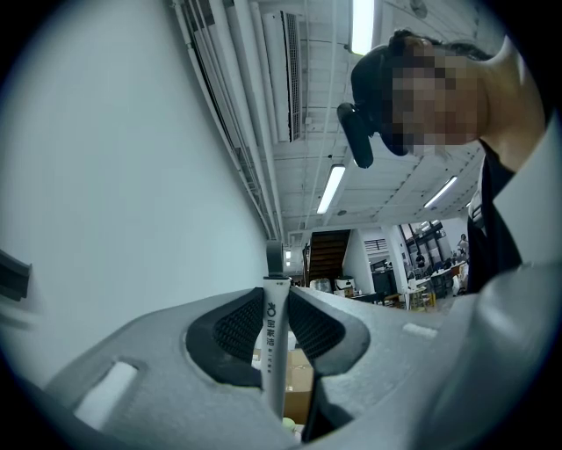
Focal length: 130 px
Q: Give an estimate of the distance between the staircase at [329, 250] and the spot at pixel [355, 285].
A: 4 feet or so.
Q: Which of these two is further from the camera: the spot at pixel [355, 285], the staircase at [329, 250]?
A: It's the staircase at [329, 250].
Q: which is deeper the spot at pixel [385, 195] or the spot at pixel [285, 99]
A: It would be the spot at pixel [385, 195].
Q: How far off is the spot at pixel [318, 199] from whoever took this picture?
A: It's roughly 9 feet from the lens.
Q: Say the depth of the spot at pixel [380, 140].
A: Its depth is about 5 feet.
Q: Work out how far the spot at pixel [376, 197] is from the camera's viewpoint.
A: That's 9 feet.
